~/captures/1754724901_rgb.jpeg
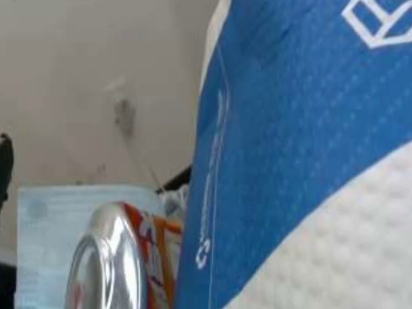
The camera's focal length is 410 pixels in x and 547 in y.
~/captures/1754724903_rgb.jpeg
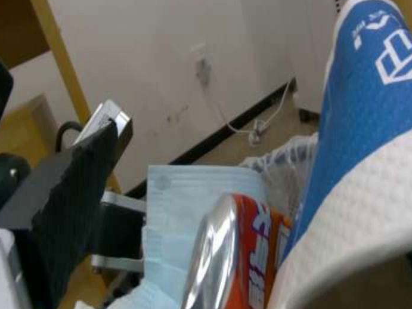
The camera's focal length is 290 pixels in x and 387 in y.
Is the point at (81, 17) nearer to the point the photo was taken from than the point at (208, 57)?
yes
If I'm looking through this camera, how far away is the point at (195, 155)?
1.43 meters
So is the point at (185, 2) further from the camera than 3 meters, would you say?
no
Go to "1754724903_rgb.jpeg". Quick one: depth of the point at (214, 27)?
1.37 meters
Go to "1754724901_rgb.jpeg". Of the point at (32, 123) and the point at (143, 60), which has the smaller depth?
the point at (32, 123)
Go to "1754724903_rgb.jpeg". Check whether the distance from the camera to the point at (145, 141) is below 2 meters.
yes
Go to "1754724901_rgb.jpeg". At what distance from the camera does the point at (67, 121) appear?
1.30 meters
